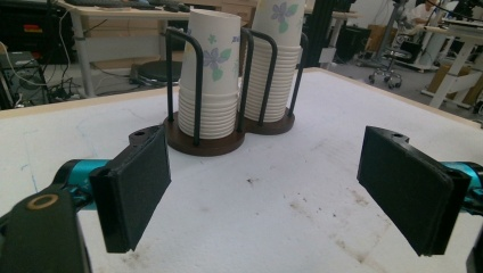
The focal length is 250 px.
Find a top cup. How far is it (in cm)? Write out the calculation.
Position in the image: (279, 14)
Opposite edges: (255, 19), (302, 24)
Size in the image = √((302 - 255)² + (24 - 19)²) = 47 px
True size ≈ 5.9 cm
Distance from the camera = focal length × true size / size in the image = 250 × 5.9 / 47 = 31.4 cm
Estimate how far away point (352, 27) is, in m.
3.605
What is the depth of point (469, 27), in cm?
121.4
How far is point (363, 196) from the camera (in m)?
0.263
